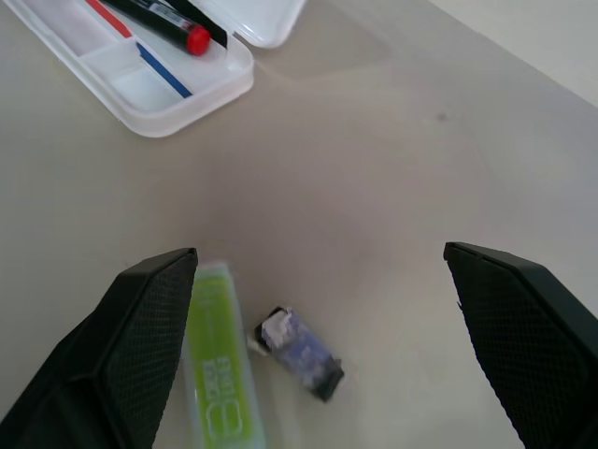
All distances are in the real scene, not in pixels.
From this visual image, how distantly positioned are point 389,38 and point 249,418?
1.026ft

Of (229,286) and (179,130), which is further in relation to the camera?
(179,130)

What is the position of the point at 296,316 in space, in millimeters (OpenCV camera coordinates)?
(1, 42, 167)

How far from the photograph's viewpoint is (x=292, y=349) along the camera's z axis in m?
0.16

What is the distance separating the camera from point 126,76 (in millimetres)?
236

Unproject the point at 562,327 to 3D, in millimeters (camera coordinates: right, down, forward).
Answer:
(44, 17, 60)

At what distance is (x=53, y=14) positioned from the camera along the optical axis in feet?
0.79

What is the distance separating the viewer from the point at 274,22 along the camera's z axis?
0.25 m

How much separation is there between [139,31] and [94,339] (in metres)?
0.25

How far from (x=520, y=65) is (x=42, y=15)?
15.52 inches

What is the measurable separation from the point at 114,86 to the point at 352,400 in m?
0.23

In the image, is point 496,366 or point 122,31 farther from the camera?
point 122,31

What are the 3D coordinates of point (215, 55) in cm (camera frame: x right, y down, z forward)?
(-5.4, -11.5, 25.2)

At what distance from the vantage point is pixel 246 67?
0.24m

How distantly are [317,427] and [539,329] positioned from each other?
0.12 m

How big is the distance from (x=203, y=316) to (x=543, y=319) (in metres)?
0.12

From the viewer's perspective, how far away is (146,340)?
0.07 m

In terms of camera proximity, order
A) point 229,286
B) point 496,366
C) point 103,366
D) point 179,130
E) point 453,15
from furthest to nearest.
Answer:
point 453,15
point 179,130
point 229,286
point 496,366
point 103,366

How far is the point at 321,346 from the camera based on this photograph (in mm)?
162

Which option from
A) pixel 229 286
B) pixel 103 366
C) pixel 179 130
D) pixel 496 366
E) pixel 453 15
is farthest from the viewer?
pixel 453 15

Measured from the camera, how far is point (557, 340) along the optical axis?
0.06 meters

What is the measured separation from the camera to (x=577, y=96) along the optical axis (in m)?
0.33

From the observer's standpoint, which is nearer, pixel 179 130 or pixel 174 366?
pixel 174 366
